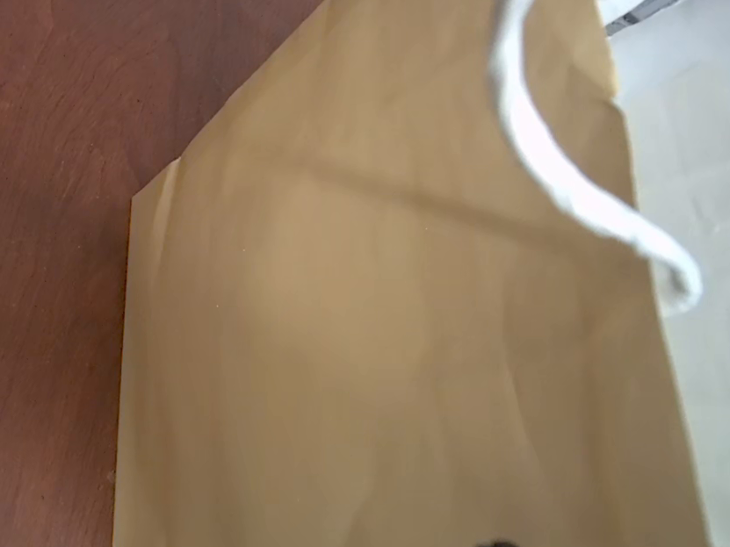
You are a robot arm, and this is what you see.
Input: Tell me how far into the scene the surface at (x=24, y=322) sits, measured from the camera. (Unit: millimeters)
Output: I'd say 273 mm.
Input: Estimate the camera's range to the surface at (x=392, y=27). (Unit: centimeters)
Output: The depth is 17.3 cm.
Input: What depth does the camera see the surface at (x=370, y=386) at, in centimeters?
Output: Looks like 16.6 cm.
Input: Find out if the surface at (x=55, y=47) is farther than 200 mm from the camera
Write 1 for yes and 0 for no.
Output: 1
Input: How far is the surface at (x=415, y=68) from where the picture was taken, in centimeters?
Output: I'd say 16.5 cm.
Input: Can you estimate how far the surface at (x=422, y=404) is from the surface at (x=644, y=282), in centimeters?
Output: Straight line: 5.4 cm.
